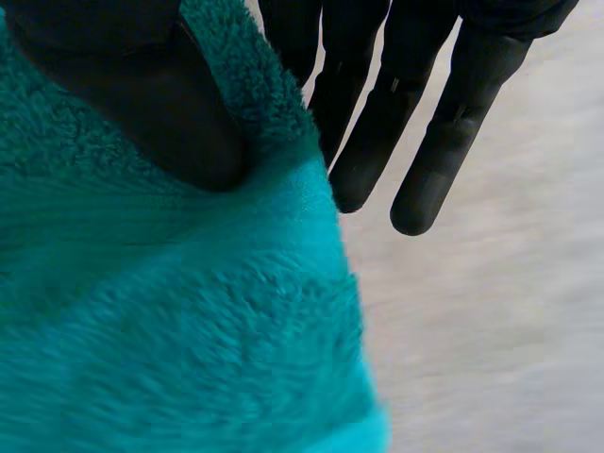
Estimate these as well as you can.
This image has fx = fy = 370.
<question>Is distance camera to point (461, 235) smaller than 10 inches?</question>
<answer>no</answer>
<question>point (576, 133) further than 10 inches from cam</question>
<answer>yes</answer>
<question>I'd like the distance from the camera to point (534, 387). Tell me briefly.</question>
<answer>Along the camera's viewing axis, point (534, 387) is 23.4 inches out.</answer>
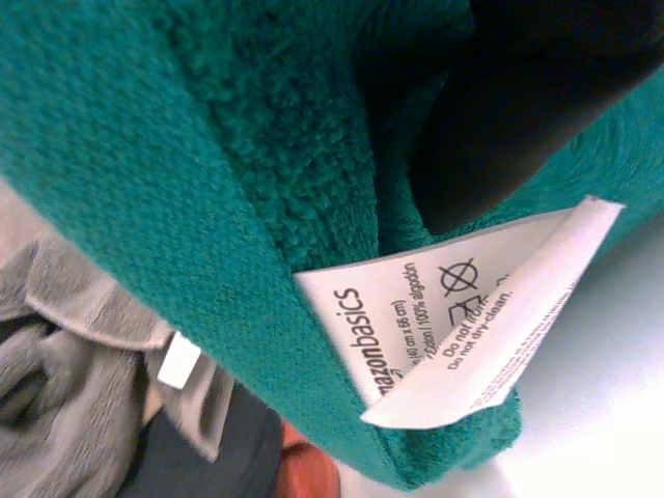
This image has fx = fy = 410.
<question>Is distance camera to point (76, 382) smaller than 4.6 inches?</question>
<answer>no</answer>
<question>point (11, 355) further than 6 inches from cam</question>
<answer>yes</answer>
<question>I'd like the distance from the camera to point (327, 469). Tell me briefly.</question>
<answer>Along the camera's viewing axis, point (327, 469) is 10.6 inches out.</answer>
